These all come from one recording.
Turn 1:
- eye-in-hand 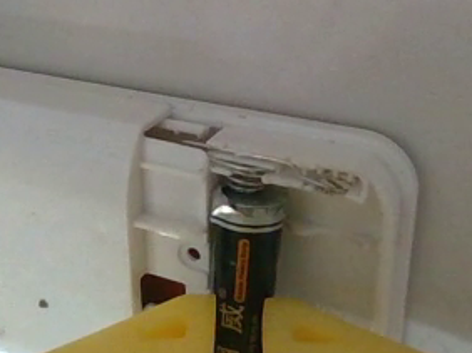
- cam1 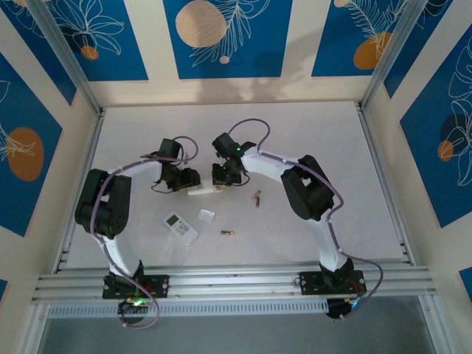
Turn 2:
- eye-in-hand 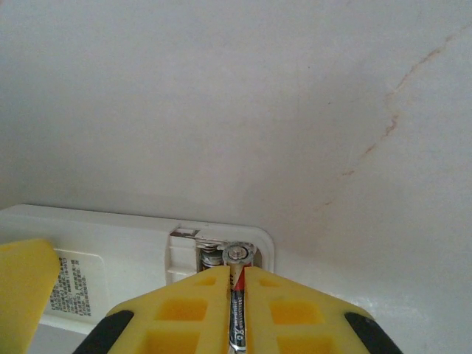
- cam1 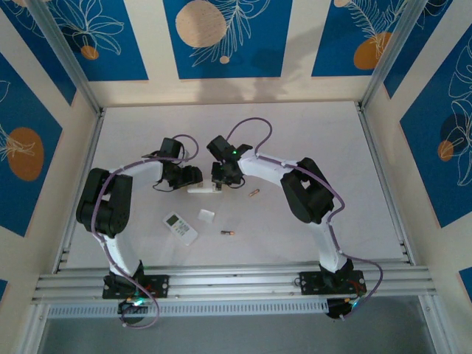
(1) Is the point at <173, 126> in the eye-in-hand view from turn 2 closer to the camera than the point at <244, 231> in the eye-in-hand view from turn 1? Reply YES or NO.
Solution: NO.
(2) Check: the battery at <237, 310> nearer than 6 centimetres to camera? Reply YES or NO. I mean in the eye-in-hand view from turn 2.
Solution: NO.
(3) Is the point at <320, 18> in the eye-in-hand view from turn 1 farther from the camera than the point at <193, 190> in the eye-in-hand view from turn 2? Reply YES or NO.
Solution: NO.
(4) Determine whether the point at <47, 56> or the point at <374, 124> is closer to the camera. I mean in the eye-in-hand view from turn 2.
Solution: The point at <374, 124>.
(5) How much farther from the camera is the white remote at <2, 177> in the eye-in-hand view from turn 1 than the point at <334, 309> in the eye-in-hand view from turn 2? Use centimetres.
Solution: 3.4 centimetres.
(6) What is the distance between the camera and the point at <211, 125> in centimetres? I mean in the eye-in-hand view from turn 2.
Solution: ~10.4 centimetres.
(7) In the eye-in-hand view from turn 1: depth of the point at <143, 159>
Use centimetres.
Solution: ~9.1 centimetres.
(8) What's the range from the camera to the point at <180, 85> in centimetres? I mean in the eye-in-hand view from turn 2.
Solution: ~10.4 centimetres.
